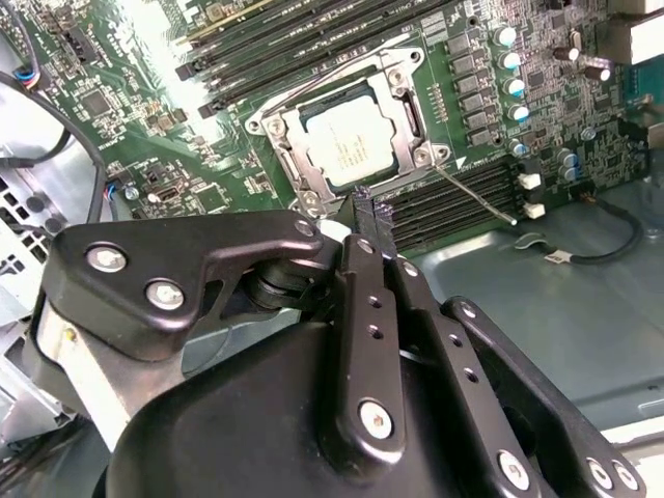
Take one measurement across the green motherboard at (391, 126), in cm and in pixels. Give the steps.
True span ≈ 30.5 cm
Opposite edges: (81, 126), (617, 126)
Span in pixels = 617 - 81 = 536 px
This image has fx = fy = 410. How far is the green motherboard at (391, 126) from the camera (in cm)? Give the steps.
Distance from the camera = focal length × true span / span in pixels = 410 × 30.5 / 536 = 23.3 cm
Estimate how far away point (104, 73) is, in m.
0.215
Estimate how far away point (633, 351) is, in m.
0.166
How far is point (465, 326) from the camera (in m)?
0.110
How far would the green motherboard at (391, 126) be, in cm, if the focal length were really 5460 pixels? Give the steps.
Distance from the camera = focal length × true span / span in pixels = 5460 × 30.5 / 536 = 310.7 cm
